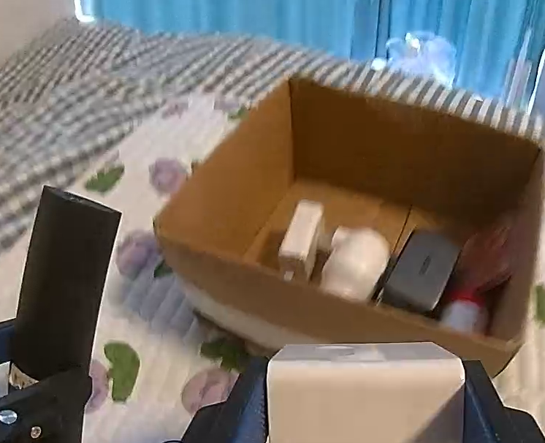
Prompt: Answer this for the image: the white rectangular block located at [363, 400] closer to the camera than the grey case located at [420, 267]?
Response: yes

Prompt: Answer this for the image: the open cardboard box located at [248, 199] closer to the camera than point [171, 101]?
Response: yes

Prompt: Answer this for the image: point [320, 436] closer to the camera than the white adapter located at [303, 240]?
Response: yes

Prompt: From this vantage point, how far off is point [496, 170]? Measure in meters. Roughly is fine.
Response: That's 0.32 meters.

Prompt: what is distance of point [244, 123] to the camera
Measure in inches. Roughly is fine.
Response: Approximately 13 inches.

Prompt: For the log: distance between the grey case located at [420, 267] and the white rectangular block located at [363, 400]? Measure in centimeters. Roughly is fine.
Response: The distance is about 22 centimeters.

